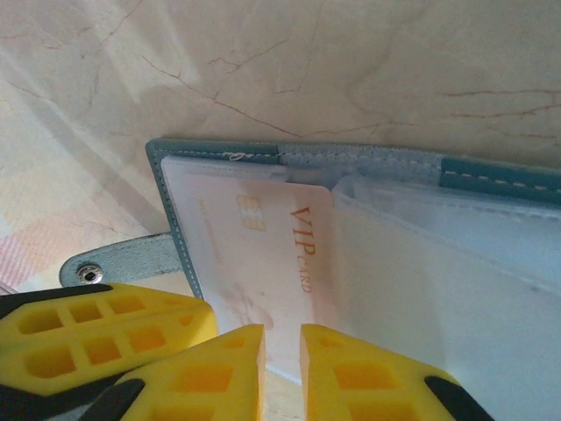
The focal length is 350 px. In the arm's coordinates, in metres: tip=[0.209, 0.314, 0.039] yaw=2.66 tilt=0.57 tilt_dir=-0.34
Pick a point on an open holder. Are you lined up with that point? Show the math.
Open holder: pixel (491, 175)
Going straight down, the gripper lands at: (314, 298)
Offset right in the picture ~ 0.035 m
Offset up in the picture ~ 0.048 m
Picture right, in the arm's axes = (cos(yaw), sin(yaw)) = (cos(2.66), sin(2.66)) = (-0.886, 0.463)
Picture up, in the arm's axes = (-sin(yaw), cos(yaw)) = (-0.463, -0.886)
Move = offset right * picture right + offset up * picture up = 0.035 * (-0.886, 0.463) + 0.048 * (-0.463, -0.886) = (-0.053, -0.026) m
Goal = tip + move = (0.209, 0.314) + (-0.053, -0.026) = (0.156, 0.288) m
Length of the move = sqrt((-0.053)**2 + (-0.026)**2) = 0.059 m
Lined up (within 0.02 m)? 0.059 >= 0.02, so no
